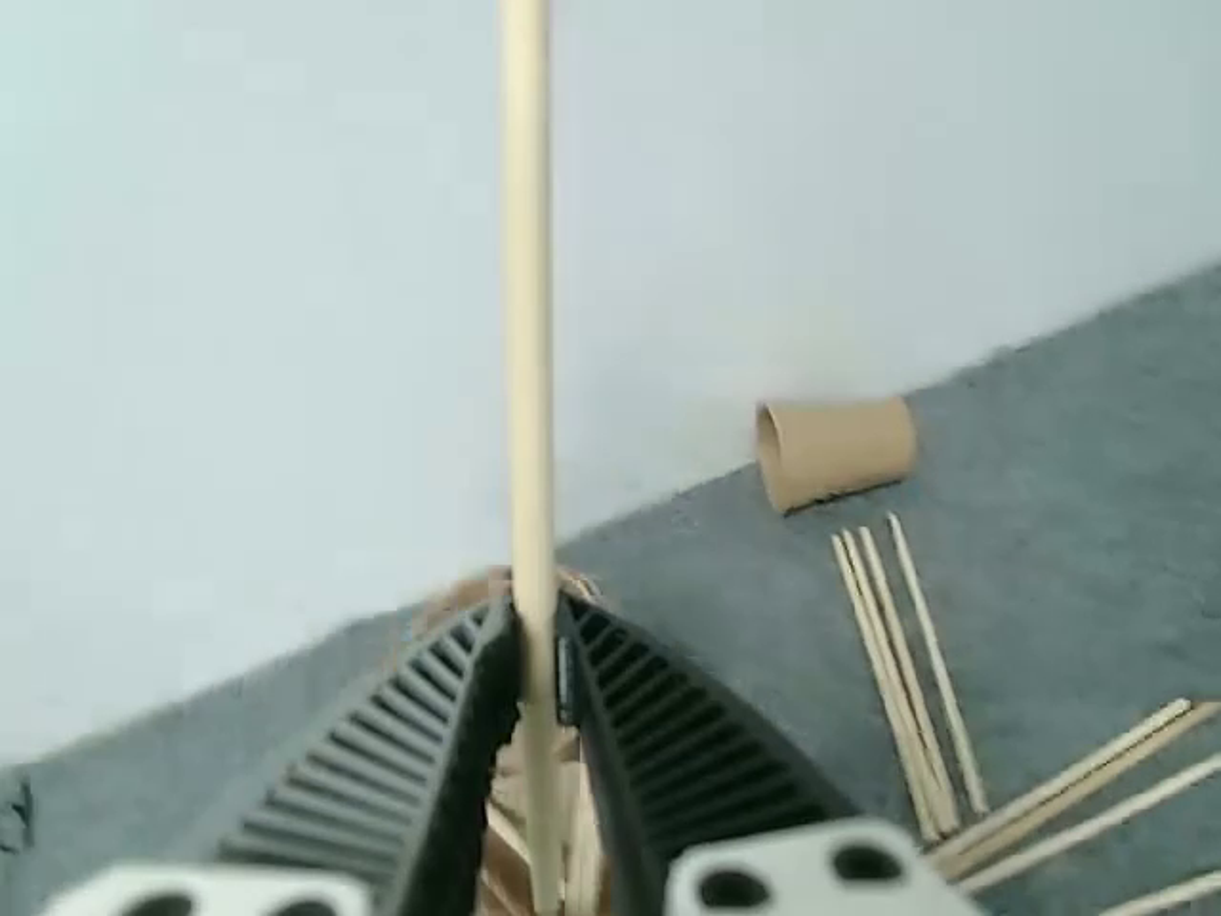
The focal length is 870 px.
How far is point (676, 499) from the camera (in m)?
0.50
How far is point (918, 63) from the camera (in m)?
0.46
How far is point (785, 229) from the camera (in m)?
0.51
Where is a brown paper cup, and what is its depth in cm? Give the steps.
Pixel: (821, 453)
Opposite edges: (759, 458), (915, 453)
Apparent size = √((915 − 759)² + (458 − 453)²) = 156 px
Physical size ≈ 8.7 cm
Depth = focal length × physical size / apparent size = 870 × 8.7 / 156 = 48.5 cm
